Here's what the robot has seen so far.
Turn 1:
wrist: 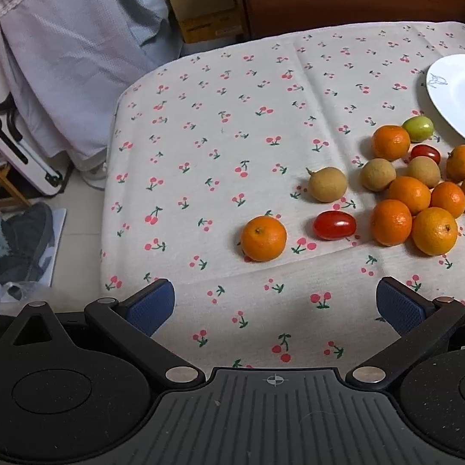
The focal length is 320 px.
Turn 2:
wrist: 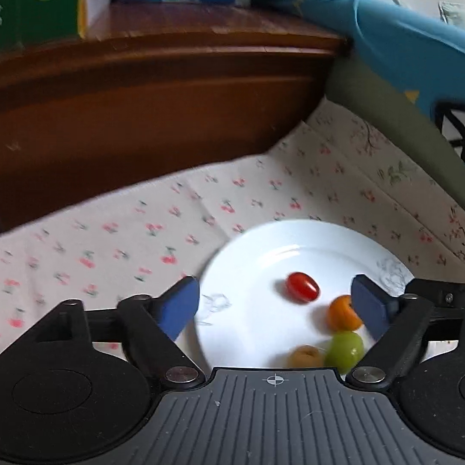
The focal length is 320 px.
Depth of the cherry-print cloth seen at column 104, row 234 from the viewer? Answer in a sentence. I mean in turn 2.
Measured from the camera, the cherry-print cloth seen at column 104, row 234 is 0.272m away.
